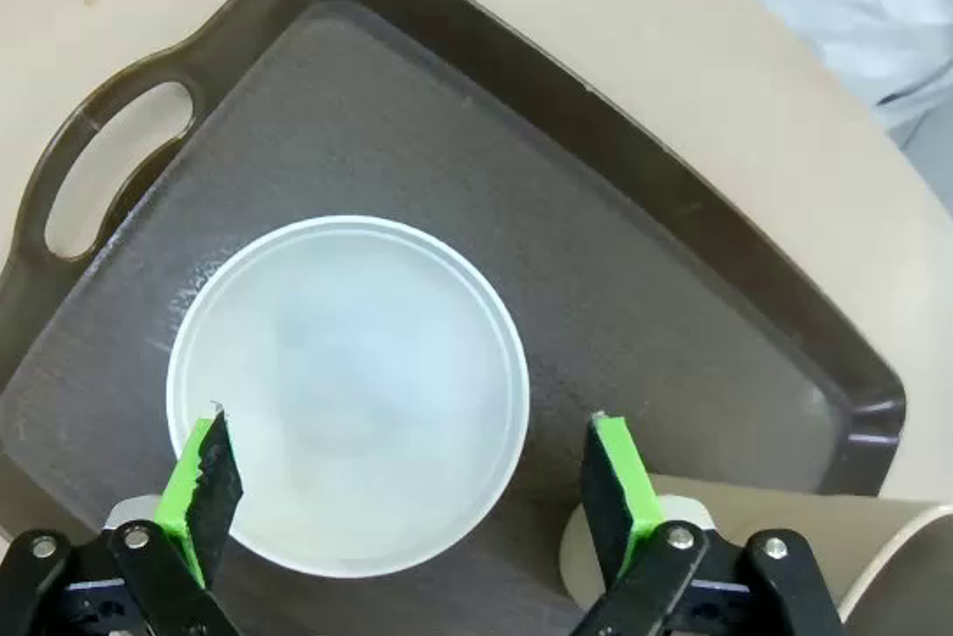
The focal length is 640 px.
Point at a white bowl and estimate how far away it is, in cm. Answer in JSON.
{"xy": [360, 354], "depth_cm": 23.0}
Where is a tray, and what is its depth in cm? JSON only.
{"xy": [354, 88], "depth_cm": 26.2}
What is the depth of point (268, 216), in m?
0.249
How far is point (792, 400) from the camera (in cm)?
26.8
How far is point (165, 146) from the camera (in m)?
0.243
